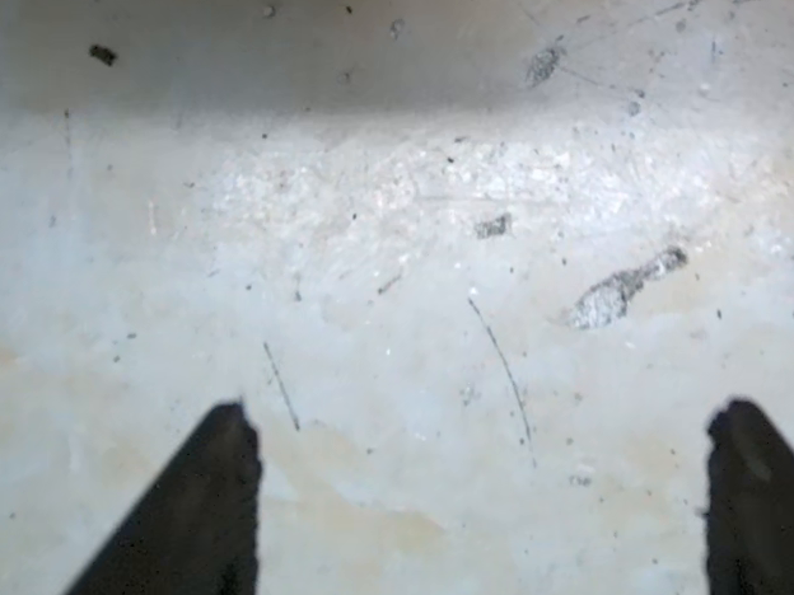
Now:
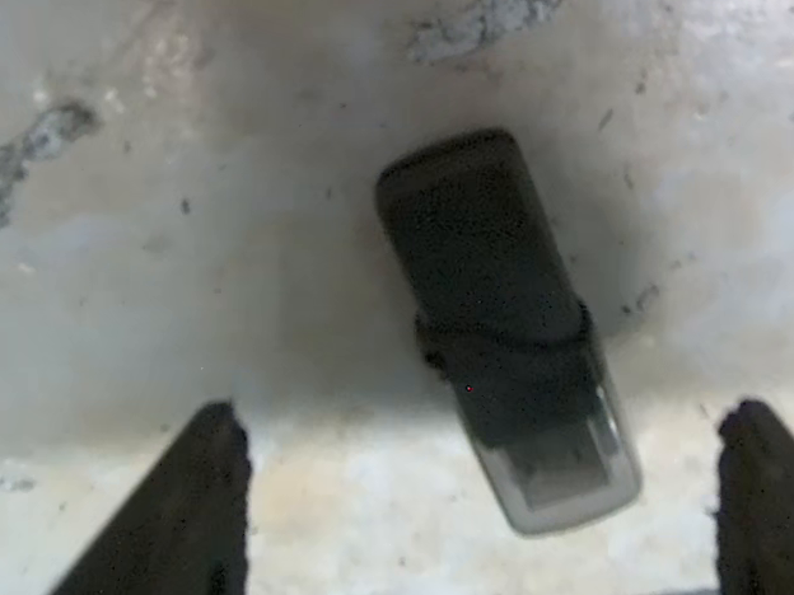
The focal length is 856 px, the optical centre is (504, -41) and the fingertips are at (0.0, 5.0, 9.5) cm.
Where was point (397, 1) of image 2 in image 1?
out of view
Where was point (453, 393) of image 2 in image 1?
out of view
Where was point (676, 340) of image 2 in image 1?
out of view
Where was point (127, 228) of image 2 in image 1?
[685, 323]
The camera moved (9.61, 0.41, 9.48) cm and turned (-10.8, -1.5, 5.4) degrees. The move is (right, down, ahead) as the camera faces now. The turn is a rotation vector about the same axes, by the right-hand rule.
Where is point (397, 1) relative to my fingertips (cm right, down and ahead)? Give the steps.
In image 1: out of view, so can't triangulate
Estimated depth ≈ 9.7 cm
Right of the camera = (x - centre x) · depth / focal length = (397 - 504) · 9.7 / 856 = -1.2 cm
Down from the camera = (y - centre y) · depth / focal length = (1 - (-41)) · 9.7 / 856 = 0.5 cm
Offset = (right, down, depth) - fingertips = (-1.2, 0.5, 9.7) - (0.0, 5.0, 9.5) = (-1.2, -4.5, 0.2) cm
Is that point where the fingertips would close? no
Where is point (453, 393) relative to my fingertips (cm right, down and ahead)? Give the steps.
In image 1: out of view, so can't triangulate
Estimated depth ≈ 10.8 cm
Right of the camera ≈ -0.6 cm
Down from the camera ≈ 5.1 cm
Offset = (right, down, depth) - fingertips = (-0.6, 5.1, 10.8) - (0.0, 5.0, 9.5) = (-0.6, 0.1, 1.3) cm
Is that point where the fingertips would close? maybe
